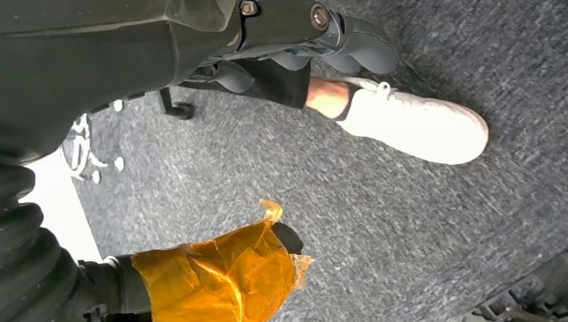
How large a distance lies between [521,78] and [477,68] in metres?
0.060

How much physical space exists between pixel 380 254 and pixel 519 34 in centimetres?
39.4

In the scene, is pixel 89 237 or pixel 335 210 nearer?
pixel 335 210

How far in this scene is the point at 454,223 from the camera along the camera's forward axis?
56.3cm

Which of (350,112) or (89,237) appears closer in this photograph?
(350,112)

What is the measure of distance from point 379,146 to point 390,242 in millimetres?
163

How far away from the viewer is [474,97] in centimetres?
53.8

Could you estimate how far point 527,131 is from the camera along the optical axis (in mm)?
496

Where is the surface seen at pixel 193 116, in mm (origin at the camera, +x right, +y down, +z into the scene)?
(-234, -117, 991)

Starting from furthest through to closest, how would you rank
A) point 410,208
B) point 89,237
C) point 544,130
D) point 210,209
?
point 89,237 > point 210,209 > point 410,208 > point 544,130

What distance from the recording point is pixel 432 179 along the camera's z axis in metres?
0.584

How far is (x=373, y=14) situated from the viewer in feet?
2.101

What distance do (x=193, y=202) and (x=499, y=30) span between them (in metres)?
0.787

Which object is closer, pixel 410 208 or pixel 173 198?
pixel 410 208

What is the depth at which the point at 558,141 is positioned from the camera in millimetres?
473

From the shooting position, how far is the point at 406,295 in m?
0.619

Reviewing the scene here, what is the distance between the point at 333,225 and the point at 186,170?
0.475 meters

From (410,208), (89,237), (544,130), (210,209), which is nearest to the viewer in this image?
(544,130)

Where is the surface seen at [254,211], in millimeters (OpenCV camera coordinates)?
(-66, 112, 859)

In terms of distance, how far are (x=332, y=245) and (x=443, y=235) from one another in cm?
21.2

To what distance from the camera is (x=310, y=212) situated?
750 mm

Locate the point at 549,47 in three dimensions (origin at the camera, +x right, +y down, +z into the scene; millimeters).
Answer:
(347, -148, 477)

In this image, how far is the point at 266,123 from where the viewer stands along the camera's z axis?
820 millimetres
